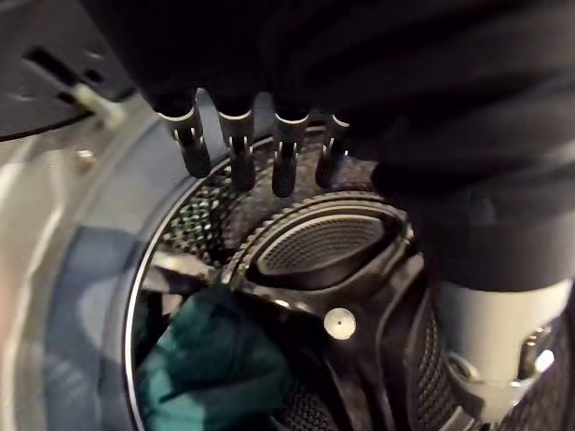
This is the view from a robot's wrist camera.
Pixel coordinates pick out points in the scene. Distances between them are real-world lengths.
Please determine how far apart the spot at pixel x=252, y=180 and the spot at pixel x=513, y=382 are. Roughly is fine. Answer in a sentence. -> A straight line from the spot at pixel x=252, y=180 to the spot at pixel x=513, y=382 would be 160 mm long.
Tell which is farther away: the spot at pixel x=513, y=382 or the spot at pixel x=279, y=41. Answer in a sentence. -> Of the spot at pixel x=513, y=382 and the spot at pixel x=279, y=41, the one with the larger depth is the spot at pixel x=513, y=382.
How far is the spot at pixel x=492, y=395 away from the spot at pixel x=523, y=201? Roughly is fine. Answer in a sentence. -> The segment joining the spot at pixel x=492, y=395 and the spot at pixel x=523, y=201 has a length of 85 mm.
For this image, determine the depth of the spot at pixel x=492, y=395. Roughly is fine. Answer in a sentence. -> The spot at pixel x=492, y=395 lies at roughly 100 mm from the camera.
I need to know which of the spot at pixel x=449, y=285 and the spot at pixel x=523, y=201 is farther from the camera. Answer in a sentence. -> For the spot at pixel x=449, y=285 versus the spot at pixel x=523, y=201, the deeper object is the spot at pixel x=449, y=285.
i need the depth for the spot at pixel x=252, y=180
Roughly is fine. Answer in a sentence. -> The distance from the camera to the spot at pixel x=252, y=180 is 186 mm.
